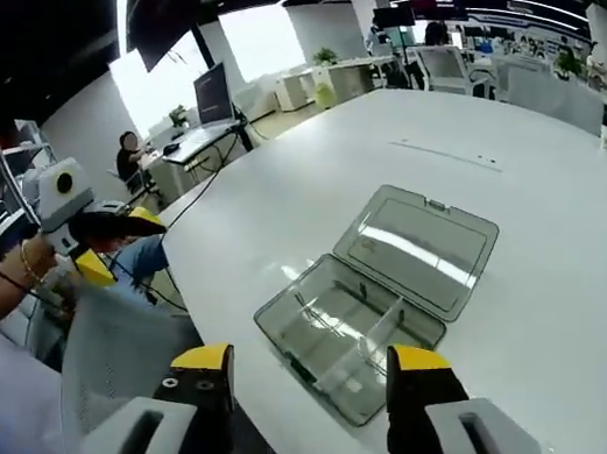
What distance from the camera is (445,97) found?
806 millimetres

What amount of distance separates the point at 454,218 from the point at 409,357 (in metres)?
0.209

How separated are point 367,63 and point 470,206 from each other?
3.743 metres

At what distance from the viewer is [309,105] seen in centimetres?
444.0

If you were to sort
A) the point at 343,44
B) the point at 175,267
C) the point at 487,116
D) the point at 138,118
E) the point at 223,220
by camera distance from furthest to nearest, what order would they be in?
the point at 343,44 > the point at 138,118 > the point at 487,116 > the point at 223,220 > the point at 175,267

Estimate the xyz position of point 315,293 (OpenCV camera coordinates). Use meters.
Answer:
(0.015, 0.083, 0.297)

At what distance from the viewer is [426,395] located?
0.060 metres

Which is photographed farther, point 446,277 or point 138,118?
point 138,118

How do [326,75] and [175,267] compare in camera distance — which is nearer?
[175,267]

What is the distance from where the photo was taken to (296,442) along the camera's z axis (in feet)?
0.552

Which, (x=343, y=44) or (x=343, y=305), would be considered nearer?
(x=343, y=305)

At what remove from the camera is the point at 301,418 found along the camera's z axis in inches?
7.44

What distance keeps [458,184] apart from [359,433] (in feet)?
1.377

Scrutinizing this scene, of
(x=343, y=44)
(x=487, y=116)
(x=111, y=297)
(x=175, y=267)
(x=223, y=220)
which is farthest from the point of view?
(x=343, y=44)

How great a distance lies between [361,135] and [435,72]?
1.691 meters

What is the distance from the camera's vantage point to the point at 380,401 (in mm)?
181

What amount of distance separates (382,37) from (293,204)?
4.525 metres

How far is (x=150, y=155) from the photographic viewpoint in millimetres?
2222

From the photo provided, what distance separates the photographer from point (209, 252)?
0.451 m

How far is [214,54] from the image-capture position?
11.987ft

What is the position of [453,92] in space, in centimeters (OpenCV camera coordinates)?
(124.8, -114.1, 153.9)

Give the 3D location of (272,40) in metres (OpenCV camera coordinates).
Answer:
(-0.650, -3.974, 4.052)

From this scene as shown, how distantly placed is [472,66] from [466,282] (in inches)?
107.58
